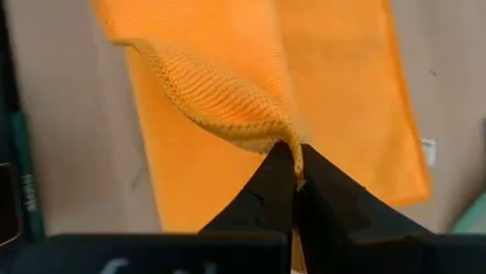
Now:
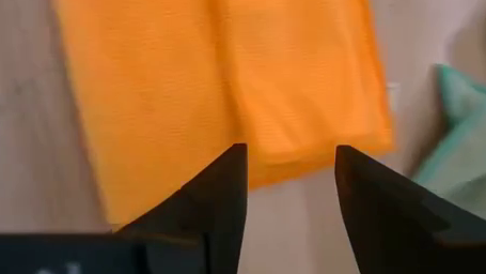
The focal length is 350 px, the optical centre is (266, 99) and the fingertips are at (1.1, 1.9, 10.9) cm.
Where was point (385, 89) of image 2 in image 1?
[422, 148]
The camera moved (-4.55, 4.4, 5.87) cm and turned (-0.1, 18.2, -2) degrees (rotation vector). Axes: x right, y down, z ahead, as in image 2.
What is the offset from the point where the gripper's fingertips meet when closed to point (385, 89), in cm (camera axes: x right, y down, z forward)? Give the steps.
Same point in image 1: (422, 148)
Lens distortion: small
Corrected for the turn = (422, 148) rotated by (0.1, -18.2, 2) degrees = (300, 147)
Shift in x = 300 − 385 = -85 px
Pixels from centre = 300 − 266 = 34 px
Depth = (focal length × move right − pixels from centre × move ahead) ÷ shift = (350 × (-4.55) − 34 × 5.87) ÷ (-85) = (-1592.5 − 199.58) ÷ (-85) = -1792.08 ÷ (-85) = 21.1 cm
Right of the camera = (x − centre x) × depth ÷ focal length = (385 − 266) × 21.1 ÷ 350 = 7.2 cm
Down from the camera = (y − centre y) × depth ÷ focal length = (89 − 99) × 21.1 ÷ 350 = -0.6 cm
Offset = (right, down, depth) − fingertips = (7.2, -0.6, 21.1) − (1.1, 1.9, 10.9) = (6.1, -2.5, 10.2) cm
Would the fingertips close on that exact spot? no
